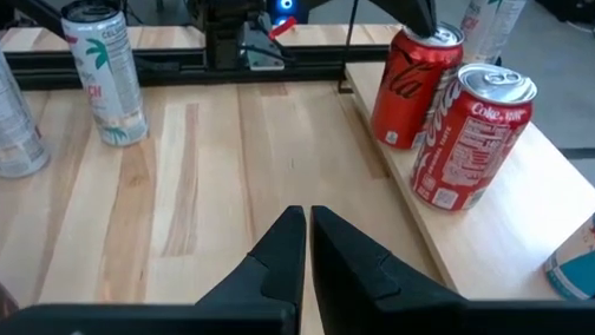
- depth reading for point 590,238: 27.9 centimetres
- 3D distance between point 32,159 and point 510,290: 47.0 centimetres
- point 354,235 depth (from camera): 8.5 centimetres
- proximity winner point 510,290 vs point 279,204: point 510,290
- distance camera to point 583,86: 231.7 centimetres
